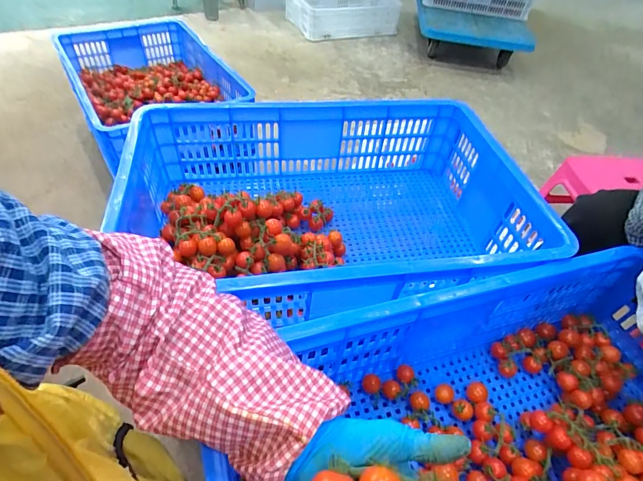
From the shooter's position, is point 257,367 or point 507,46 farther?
point 507,46

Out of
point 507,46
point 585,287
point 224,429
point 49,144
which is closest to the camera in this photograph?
point 224,429

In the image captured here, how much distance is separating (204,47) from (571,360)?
1383mm

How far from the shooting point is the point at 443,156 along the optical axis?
82.1cm

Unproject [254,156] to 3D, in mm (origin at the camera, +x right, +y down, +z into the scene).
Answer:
(-132, -167, 759)

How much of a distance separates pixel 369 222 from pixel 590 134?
1.609 metres

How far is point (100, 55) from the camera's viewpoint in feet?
4.136

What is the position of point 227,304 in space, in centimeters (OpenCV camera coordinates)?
(-7.7, 5.2, 31.1)

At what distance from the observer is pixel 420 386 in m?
0.526

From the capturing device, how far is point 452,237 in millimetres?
726

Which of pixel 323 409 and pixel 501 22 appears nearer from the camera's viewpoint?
pixel 323 409

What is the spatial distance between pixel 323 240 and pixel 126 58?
112.2cm

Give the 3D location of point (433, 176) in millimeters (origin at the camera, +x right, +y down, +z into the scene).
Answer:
(249, -142, 849)

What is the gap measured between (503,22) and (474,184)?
1.997 metres

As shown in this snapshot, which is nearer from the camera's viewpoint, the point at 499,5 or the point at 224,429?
the point at 224,429

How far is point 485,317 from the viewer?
0.510 meters

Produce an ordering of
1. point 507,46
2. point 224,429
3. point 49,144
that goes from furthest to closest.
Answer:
point 507,46, point 49,144, point 224,429

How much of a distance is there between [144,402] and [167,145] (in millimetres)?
540

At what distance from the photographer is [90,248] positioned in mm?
251

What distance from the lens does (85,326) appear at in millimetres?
243

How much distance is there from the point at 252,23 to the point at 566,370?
2.297 meters

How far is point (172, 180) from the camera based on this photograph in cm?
76.2

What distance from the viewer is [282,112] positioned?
0.689 m
